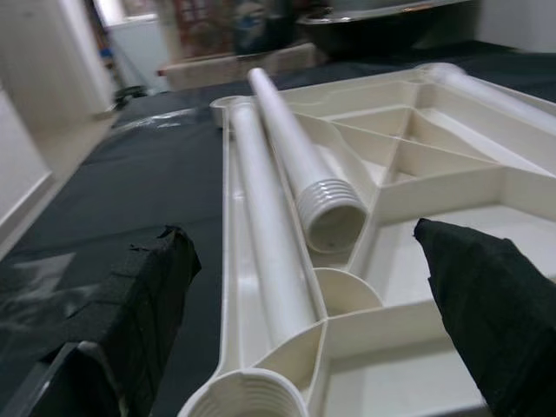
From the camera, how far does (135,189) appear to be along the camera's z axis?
1.259 feet

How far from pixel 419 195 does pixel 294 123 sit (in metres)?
0.147

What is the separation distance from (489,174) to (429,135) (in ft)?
0.374

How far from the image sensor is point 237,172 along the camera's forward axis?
0.338m

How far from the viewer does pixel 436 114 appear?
0.443 meters

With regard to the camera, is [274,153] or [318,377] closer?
[318,377]

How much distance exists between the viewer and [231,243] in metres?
0.244

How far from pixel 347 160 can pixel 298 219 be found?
0.128 metres

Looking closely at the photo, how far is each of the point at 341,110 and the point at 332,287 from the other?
1.149 feet

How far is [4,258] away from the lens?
12.21 inches

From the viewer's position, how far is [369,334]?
0.168 metres

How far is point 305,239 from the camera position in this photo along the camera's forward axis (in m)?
0.238

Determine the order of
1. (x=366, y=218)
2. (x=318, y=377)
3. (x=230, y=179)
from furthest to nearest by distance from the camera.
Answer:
(x=230, y=179)
(x=366, y=218)
(x=318, y=377)

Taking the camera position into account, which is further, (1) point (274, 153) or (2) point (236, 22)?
(2) point (236, 22)

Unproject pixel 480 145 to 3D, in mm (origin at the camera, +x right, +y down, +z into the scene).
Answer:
(206, -63, 360)

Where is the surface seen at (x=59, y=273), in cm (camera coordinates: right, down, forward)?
(-17.7, 5.3, 27.9)

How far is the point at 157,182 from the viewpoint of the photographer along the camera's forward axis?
390 millimetres

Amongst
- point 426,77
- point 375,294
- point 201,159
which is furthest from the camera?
point 426,77

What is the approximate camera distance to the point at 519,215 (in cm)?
26.5

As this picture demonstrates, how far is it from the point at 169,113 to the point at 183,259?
1.896ft

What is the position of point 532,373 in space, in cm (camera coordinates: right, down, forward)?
(4.5, 3.0, 6.3)

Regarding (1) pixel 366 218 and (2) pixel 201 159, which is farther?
(2) pixel 201 159

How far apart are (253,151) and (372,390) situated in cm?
23.8
